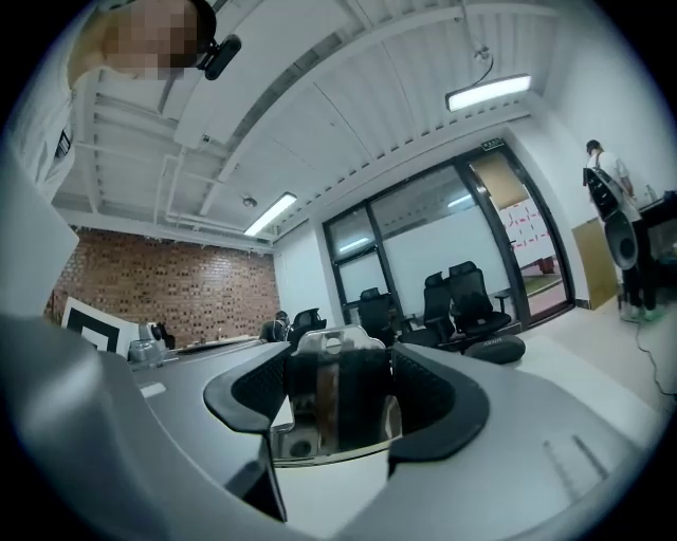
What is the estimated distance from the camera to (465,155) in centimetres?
176.4

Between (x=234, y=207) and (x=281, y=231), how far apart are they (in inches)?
42.85

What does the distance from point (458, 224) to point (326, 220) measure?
2272 millimetres

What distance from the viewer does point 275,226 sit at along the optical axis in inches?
126.67

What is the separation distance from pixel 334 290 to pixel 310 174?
6.192 feet

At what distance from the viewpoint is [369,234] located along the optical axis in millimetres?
2597

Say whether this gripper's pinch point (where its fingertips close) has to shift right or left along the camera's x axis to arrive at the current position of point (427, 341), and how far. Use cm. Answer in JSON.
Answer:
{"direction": "right", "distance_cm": 96.1}

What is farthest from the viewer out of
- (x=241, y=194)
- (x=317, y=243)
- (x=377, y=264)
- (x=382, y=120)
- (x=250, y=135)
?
(x=317, y=243)

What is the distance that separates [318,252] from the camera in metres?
2.736

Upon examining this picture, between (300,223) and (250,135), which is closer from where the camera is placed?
(250,135)

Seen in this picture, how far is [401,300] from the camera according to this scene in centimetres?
222.6

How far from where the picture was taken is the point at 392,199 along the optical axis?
241.7 centimetres

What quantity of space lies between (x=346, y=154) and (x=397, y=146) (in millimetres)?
755

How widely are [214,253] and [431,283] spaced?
347.2 centimetres

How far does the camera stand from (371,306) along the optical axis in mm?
2220

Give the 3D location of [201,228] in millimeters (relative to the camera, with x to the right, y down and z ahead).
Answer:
(-2411, -657, 2236)

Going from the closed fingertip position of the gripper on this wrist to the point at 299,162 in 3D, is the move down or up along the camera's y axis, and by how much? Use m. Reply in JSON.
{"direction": "up", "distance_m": 1.450}

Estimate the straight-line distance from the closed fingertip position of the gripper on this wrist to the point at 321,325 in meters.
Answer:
1.442

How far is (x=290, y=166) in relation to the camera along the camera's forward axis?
1.908 metres

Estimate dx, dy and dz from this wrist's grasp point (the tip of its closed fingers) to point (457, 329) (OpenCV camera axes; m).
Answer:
(1.258, 0.617, 1.304)

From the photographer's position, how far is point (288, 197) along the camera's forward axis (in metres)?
1.881

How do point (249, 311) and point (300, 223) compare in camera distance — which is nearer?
point (249, 311)

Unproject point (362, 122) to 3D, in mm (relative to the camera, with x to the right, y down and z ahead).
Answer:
(262, -1689, 1480)

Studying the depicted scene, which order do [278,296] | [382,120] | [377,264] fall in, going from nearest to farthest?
1. [382,120]
2. [377,264]
3. [278,296]

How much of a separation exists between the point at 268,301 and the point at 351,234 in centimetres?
210.4

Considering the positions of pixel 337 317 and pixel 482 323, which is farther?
pixel 337 317

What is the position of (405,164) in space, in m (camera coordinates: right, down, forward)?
(0.951, -1.478, 1.984)
